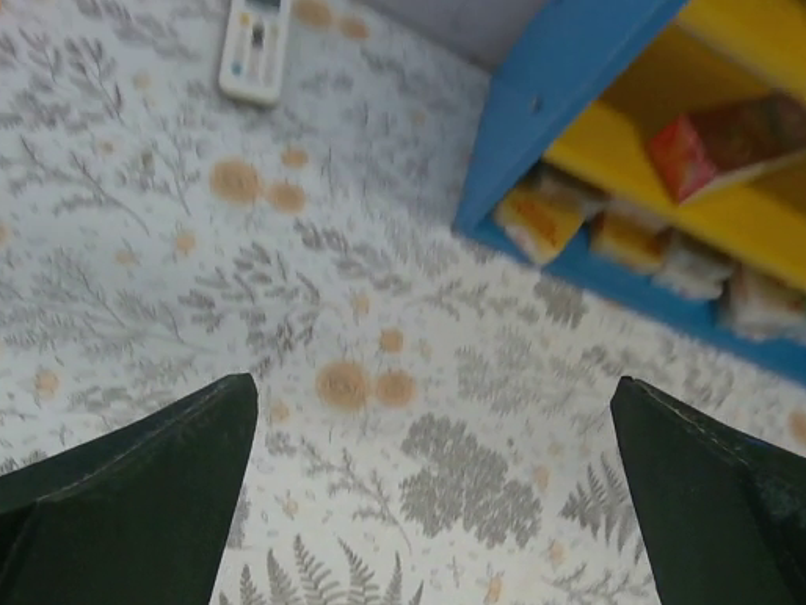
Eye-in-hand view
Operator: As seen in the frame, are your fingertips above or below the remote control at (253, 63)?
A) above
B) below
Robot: B) below
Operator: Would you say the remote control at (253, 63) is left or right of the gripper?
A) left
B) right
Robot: A) left
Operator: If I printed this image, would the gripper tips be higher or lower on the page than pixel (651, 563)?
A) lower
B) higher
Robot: B) higher
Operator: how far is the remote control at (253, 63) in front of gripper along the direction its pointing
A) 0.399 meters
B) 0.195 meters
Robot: A) 0.399 meters
